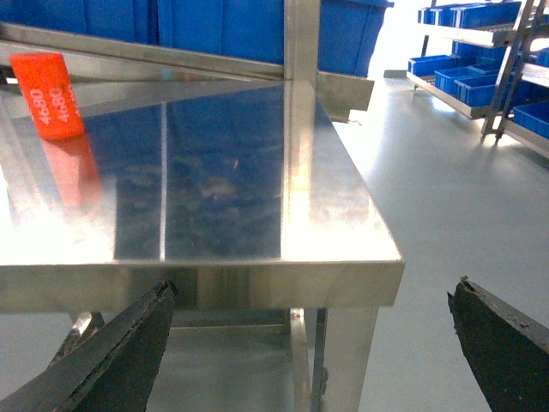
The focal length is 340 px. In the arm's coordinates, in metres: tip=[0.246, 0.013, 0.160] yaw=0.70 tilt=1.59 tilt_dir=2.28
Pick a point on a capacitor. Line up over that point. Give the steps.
Capacitor: pixel (50, 83)
Spot straight below the gripper: (302, 399)
Gap right in the picture ≈ -0.250 m
Gap up in the picture ≈ 0.289 m
Picture right, in the arm's axes = (cos(yaw), sin(yaw)) = (cos(0.70), sin(0.70)) = (0.765, 0.644)
Picture up, in the arm's axes = (-sin(yaw), cos(yaw)) = (-0.644, 0.765)
Move = gap right * picture right + gap up * picture up = -0.250 * (0.765, 0.644) + 0.289 * (-0.644, 0.765) = (-0.377, 0.060) m
Goal = tip + move = (0.246, 0.013) + (-0.377, 0.060) = (-0.131, 0.073) m
Distance to move = sqrt((-0.377)^2 + 0.060^2) = 0.382 m
Lined up to begin with (within 0.02 m)? 0.382 >= 0.02, so no
